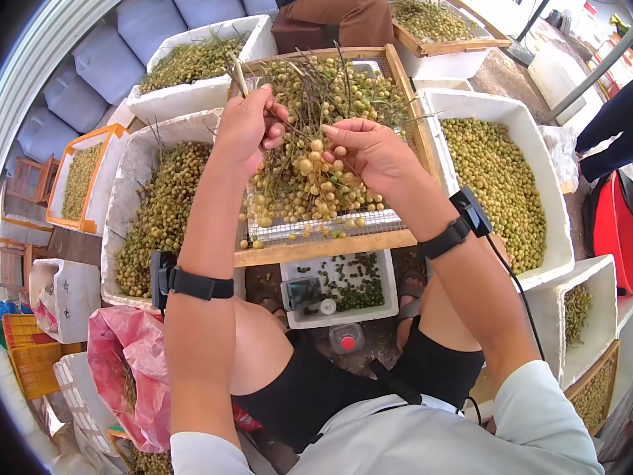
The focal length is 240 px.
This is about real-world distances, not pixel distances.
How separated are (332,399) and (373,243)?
0.993ft

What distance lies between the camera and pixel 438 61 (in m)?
0.654

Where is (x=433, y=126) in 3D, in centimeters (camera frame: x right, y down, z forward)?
(29.4, -28.4, 51.8)

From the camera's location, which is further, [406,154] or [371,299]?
[371,299]

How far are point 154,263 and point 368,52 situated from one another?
71.6 cm

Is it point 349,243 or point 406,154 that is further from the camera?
point 349,243

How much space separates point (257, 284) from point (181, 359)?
58.0 centimetres

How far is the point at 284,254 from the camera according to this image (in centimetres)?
45.1

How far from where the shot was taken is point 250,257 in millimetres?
456

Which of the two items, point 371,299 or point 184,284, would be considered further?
point 371,299

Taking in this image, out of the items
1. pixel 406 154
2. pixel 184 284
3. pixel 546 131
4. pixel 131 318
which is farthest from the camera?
pixel 546 131

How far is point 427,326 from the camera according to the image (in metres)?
0.372

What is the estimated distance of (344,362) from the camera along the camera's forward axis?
2.332 feet

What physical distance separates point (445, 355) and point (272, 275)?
22.29 inches

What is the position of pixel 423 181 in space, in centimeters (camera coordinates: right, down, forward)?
(11.9, -6.3, 24.9)

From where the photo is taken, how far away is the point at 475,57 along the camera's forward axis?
71.0 cm

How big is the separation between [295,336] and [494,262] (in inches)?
13.24

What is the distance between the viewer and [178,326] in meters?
0.202

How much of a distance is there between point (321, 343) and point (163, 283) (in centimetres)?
61.0

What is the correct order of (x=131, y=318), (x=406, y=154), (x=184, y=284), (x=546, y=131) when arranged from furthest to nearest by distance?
(x=546, y=131)
(x=131, y=318)
(x=406, y=154)
(x=184, y=284)

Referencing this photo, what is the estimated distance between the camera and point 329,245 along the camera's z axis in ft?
1.457

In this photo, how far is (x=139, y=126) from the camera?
0.767 metres

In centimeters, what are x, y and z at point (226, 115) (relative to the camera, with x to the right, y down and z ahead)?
(-10.3, -13.6, 23.6)
